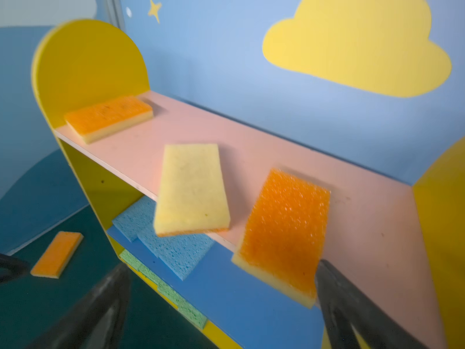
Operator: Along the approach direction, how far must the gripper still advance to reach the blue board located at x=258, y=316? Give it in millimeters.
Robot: 141
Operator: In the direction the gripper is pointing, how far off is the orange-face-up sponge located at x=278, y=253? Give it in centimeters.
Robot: 4.9
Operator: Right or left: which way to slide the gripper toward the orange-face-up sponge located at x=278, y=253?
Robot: right
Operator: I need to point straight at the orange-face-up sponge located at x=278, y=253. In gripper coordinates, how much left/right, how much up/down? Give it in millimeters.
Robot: right by 50 and down by 48
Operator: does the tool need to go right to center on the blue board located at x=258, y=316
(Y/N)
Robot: Y
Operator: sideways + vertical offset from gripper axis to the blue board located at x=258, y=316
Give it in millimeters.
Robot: right by 76 and down by 321
